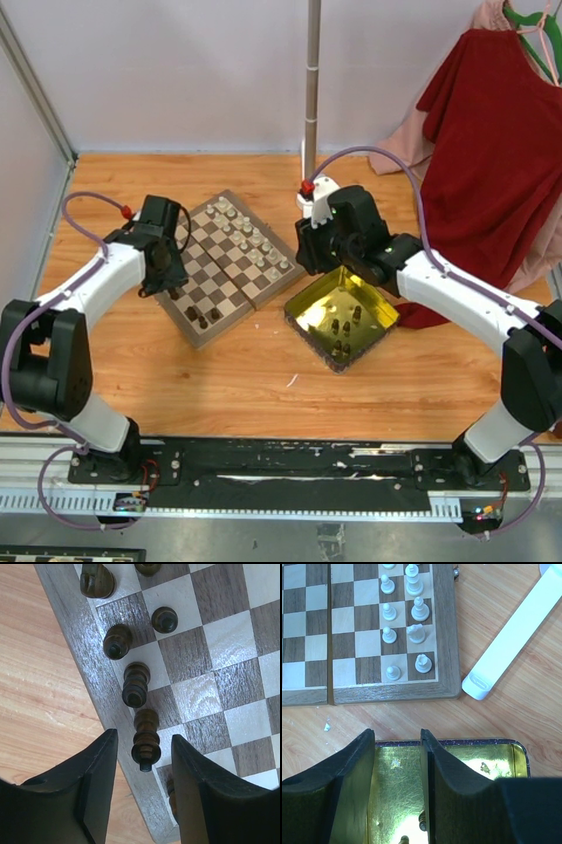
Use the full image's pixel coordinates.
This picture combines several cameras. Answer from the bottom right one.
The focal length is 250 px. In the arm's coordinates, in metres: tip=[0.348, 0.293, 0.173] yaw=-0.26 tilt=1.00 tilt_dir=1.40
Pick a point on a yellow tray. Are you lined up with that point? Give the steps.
Yellow tray: pixel (505, 760)
Where the gripper would land if lowered straight down: (419, 735)
Error right in the image ≈ 0.095 m
Error up in the image ≈ -0.026 m
Image right, in the arm's axes = (cos(yaw), sin(yaw)) = (cos(-0.26), sin(-0.26)) = (0.966, -0.257)
Image up, in the arm's axes = (-sin(yaw), cos(yaw)) = (0.257, 0.966)
Move = error right × image right + error up × image up = 0.095 × (0.966, -0.257) + (-0.026) × (0.257, 0.966) = (0.085, -0.050) m
New position = tip + move = (0.348, 0.293) + (0.085, -0.050) = (0.433, 0.243) m
Distance to move = √(0.085² + (-0.050)²) = 0.099 m
Lined up (within 0.02 m)? 0.099 ≥ 0.02, so no
